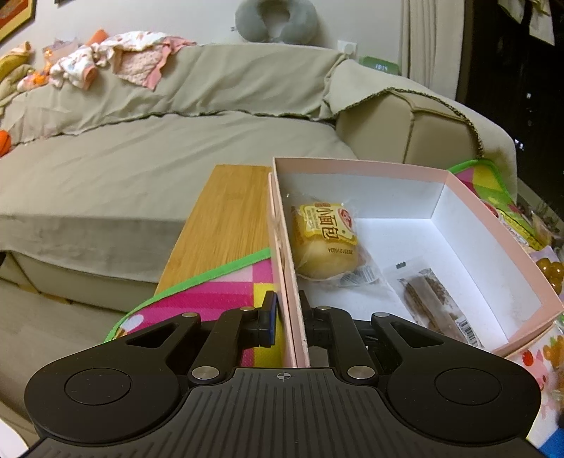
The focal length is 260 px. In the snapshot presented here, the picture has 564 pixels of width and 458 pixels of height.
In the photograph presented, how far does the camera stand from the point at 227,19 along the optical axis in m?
0.782

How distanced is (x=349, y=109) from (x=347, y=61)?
27.5cm

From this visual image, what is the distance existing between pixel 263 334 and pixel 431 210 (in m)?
0.253

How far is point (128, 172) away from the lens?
19.27 inches

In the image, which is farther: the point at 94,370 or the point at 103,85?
the point at 103,85

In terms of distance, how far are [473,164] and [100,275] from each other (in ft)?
2.638

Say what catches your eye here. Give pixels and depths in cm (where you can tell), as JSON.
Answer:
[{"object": "open pink box", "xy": [494, 226], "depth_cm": 17.2}, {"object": "colourful play mat", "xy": [212, 299], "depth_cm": 17.9}, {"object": "covered sofa", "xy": [159, 141], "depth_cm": 60.8}, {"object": "clear wrapper", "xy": [430, 303]}, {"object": "wrapped yellow bun", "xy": [323, 240], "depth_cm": 18.5}, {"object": "wooden board", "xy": [226, 226], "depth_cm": 26.3}]

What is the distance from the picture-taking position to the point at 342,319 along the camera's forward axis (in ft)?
0.292

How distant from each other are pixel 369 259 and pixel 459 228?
10.2cm

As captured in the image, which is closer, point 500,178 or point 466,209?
point 466,209

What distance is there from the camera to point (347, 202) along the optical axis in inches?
9.87

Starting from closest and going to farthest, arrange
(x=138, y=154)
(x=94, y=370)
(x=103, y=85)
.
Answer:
(x=94, y=370) → (x=138, y=154) → (x=103, y=85)

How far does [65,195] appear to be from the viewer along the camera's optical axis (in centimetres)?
43.9

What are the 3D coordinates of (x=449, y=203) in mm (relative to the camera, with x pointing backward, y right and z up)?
(-235, 173, 31)

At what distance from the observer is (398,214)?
265 millimetres

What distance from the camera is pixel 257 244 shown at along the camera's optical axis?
0.799ft

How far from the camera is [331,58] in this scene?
0.766m

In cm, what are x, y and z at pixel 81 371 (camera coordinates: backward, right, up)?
(-4.8, -5.4, -3.8)
